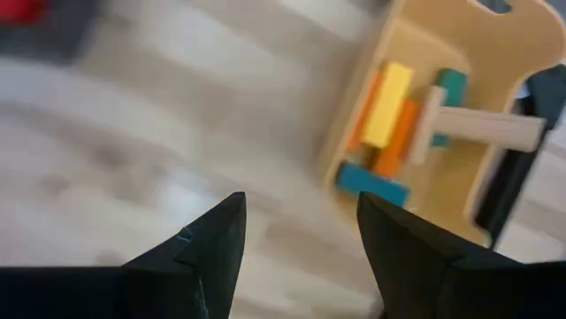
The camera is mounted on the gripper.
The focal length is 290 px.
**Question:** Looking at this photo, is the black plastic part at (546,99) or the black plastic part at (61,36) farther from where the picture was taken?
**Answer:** the black plastic part at (546,99)

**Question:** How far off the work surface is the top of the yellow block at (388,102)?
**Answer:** 3.2 cm

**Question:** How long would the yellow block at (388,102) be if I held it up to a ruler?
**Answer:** 6.9 cm

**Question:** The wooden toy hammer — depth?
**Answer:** 22.8 cm

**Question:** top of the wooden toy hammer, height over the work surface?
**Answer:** 7.0 cm

